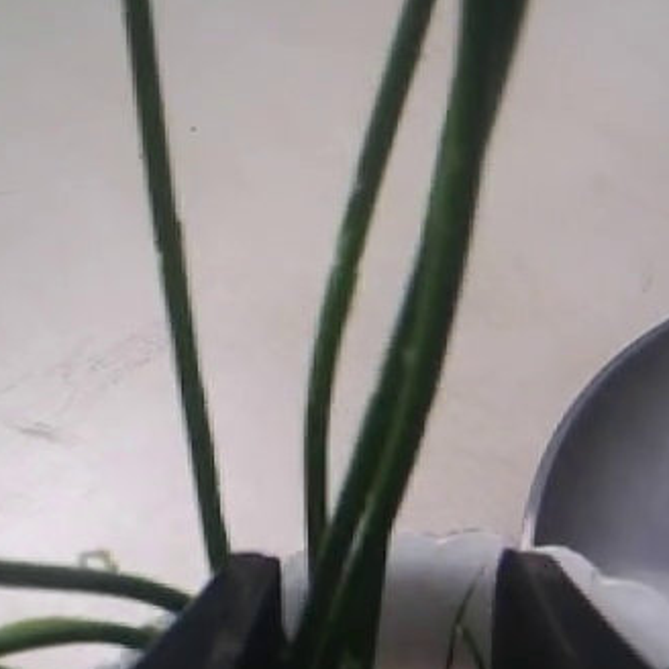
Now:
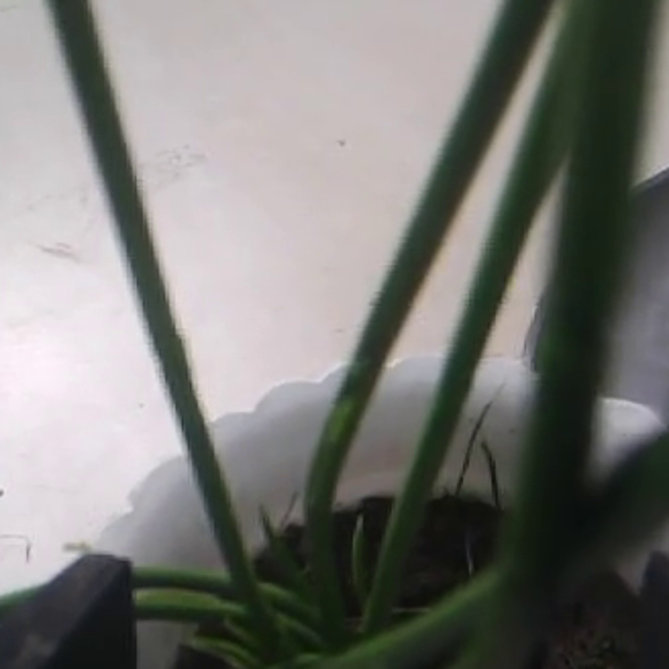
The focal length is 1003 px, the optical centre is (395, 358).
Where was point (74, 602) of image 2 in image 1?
on the gripper
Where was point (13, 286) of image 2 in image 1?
out of view
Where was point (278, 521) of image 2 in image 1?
out of view
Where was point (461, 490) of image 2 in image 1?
out of view
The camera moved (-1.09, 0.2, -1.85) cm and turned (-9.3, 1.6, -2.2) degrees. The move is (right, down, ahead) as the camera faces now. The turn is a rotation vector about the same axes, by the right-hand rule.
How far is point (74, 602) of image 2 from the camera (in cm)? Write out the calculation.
Same point in image 1: it moves with the camera, so can't triangulate
Depth: about 10.0 cm
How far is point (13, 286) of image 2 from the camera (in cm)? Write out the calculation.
Same point in image 1: out of view, so can't triangulate
Depth: about 31.0 cm
